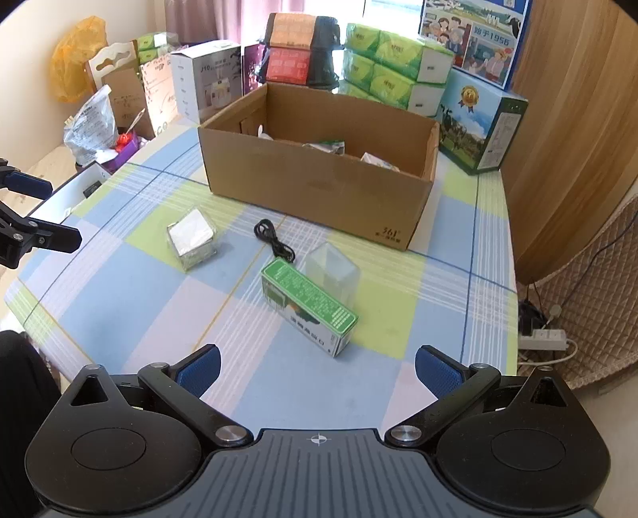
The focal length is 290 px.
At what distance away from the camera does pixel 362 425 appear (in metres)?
0.284

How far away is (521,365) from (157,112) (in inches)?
66.01

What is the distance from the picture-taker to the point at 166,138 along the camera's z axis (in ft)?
1.929

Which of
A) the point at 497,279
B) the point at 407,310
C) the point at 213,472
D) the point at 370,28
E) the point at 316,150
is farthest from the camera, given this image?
the point at 370,28

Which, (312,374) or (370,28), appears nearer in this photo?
(312,374)

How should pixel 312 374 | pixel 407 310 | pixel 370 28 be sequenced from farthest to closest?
pixel 370 28
pixel 407 310
pixel 312 374

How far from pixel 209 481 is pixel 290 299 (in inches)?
10.61

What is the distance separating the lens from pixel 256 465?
0.048 meters

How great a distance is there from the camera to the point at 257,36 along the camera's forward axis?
1.254 metres

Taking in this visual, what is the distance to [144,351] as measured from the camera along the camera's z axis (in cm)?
30.8

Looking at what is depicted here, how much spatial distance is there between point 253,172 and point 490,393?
40.9 centimetres

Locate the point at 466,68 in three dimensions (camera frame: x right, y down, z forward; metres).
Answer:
(0.313, -0.439, 0.460)

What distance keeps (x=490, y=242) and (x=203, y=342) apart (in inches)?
18.66

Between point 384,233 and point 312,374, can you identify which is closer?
point 312,374

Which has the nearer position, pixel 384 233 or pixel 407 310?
pixel 407 310

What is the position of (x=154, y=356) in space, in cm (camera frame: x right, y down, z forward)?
(-19.4, 9.5, 30.6)

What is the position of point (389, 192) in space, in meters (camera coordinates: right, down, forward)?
(0.088, -0.104, 0.356)

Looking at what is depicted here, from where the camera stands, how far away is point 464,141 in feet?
1.774

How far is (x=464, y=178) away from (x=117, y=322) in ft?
2.241

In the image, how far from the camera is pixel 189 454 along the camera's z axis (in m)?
0.047

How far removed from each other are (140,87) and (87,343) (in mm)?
1182

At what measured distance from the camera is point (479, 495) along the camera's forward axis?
35 mm

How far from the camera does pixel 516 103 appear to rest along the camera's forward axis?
0.434 m
